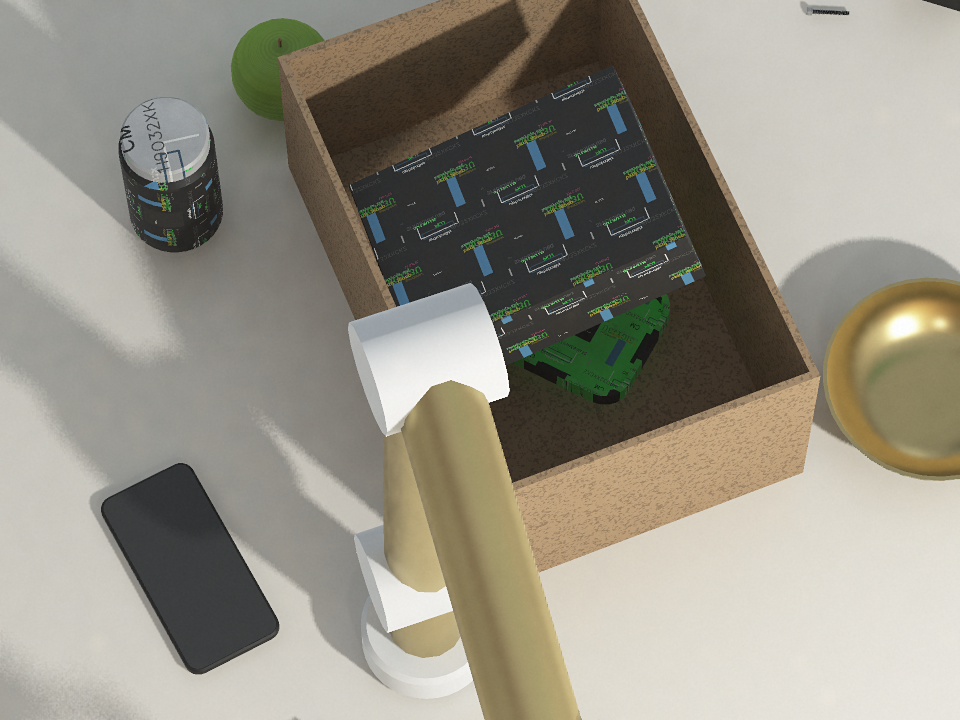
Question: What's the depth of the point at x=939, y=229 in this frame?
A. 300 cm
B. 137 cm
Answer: A. 300 cm

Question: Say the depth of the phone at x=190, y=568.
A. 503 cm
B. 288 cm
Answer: B. 288 cm

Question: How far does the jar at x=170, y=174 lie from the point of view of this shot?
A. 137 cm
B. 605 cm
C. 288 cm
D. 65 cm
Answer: C. 288 cm

